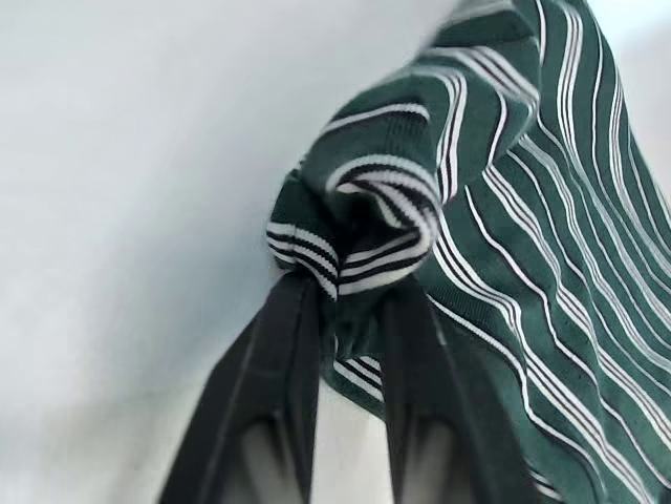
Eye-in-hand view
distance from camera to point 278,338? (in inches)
About 2.4 in
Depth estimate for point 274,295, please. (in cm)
About 6.7 cm
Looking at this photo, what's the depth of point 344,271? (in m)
About 0.075 m
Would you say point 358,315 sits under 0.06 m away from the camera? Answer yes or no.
No
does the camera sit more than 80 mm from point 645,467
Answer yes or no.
Yes
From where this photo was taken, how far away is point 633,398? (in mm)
About 181 mm
